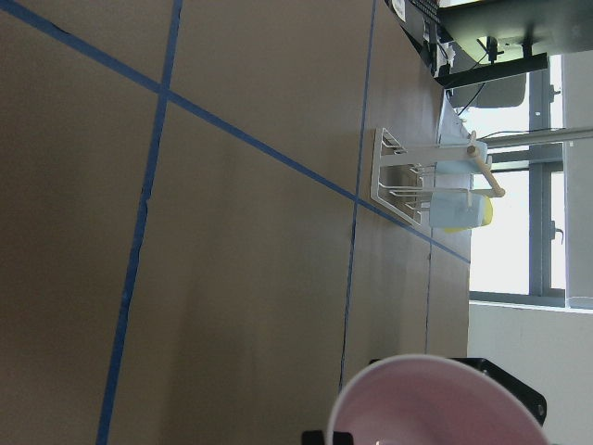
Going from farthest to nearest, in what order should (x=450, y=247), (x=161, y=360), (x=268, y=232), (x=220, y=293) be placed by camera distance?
(x=450, y=247), (x=268, y=232), (x=220, y=293), (x=161, y=360)

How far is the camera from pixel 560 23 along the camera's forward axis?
3.315 ft

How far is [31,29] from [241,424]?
1.363 ft

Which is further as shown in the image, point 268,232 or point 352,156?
point 352,156

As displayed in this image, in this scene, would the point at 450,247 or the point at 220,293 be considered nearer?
the point at 220,293

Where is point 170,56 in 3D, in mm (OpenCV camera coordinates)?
(-118, -157, 399)

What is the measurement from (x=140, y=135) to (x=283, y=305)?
273 millimetres

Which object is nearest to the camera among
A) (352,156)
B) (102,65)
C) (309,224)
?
(102,65)

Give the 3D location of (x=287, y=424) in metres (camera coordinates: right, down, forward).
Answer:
(-0.012, 0.252, 0.546)

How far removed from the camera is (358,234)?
0.713 m

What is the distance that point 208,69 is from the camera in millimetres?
440

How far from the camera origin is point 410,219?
895mm

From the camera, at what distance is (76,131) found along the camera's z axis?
0.326 meters

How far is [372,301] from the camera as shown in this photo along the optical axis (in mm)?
758

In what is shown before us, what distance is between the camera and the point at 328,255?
0.633m

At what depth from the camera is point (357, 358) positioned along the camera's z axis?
27.74 inches

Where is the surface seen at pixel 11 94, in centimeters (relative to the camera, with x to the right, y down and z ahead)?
(-19.3, -8.8, 28.9)

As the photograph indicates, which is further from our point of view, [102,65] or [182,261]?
[182,261]

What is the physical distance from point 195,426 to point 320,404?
9.34 inches

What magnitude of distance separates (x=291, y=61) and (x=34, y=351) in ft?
1.429

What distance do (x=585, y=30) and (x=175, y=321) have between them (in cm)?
119.3

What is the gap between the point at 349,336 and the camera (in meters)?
0.684

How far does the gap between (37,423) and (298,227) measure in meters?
0.354
